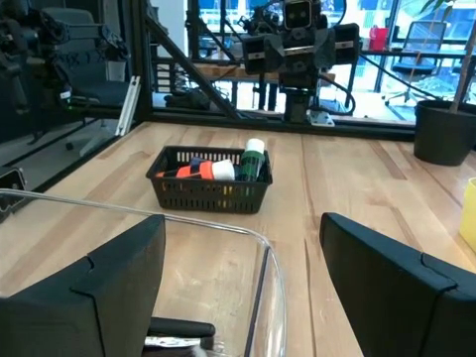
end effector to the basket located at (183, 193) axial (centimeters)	27.9
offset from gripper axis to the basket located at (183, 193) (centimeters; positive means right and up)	-5.7, -10.6
